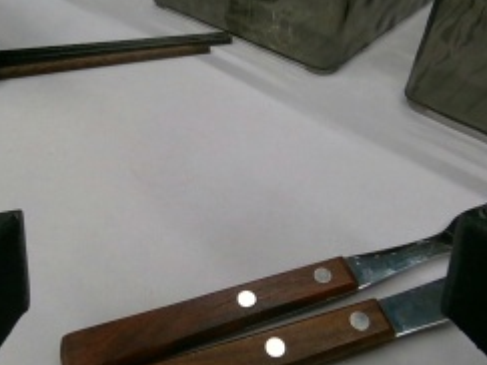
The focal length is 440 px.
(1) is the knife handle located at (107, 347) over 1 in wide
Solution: no
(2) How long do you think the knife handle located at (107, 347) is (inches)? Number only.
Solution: 3.8
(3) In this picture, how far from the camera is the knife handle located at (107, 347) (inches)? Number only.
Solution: 5.2
